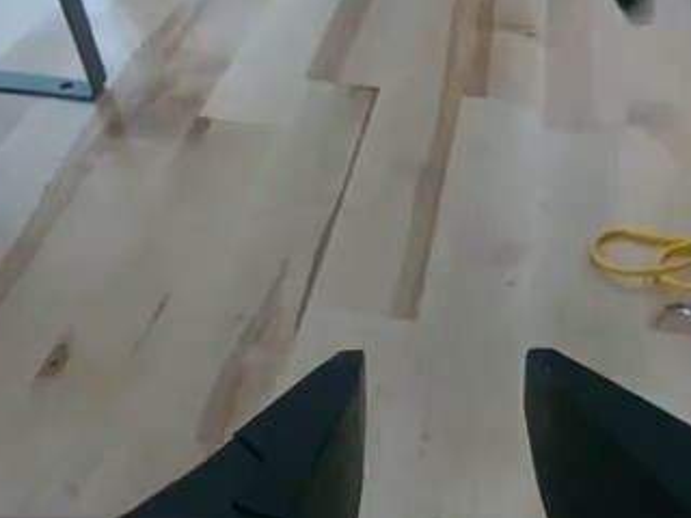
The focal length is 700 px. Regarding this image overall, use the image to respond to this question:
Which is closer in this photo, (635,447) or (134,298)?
(635,447)

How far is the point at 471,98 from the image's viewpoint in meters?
0.373

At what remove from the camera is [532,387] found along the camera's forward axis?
0.102 m

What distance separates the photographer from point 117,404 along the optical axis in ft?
0.817

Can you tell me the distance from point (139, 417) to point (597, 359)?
16.5 cm

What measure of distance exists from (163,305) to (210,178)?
0.256 feet

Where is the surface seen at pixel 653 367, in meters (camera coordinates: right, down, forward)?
(0.113, 0.040, 0.249)

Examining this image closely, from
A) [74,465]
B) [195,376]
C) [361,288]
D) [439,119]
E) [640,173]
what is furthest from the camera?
[439,119]

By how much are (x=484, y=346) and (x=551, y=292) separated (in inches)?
1.56

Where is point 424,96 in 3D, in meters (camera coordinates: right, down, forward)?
(0.043, -0.088, 0.374)

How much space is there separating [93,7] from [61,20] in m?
0.023

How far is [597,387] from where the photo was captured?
0.089 m

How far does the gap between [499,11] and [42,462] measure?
361 mm

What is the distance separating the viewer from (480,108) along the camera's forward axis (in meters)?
0.365

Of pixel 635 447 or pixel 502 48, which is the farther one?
pixel 502 48

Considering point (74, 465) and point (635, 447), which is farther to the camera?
point (74, 465)

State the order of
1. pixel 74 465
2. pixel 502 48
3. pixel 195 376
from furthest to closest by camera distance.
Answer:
pixel 502 48, pixel 195 376, pixel 74 465

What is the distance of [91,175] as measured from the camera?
0.337 m

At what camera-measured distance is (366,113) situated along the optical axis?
14.36 inches

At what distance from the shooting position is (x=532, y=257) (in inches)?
11.41

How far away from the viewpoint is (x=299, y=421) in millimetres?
79

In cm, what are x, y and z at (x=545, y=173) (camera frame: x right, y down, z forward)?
(9.5, -4.0, 32.7)

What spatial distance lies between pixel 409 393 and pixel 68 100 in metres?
0.255
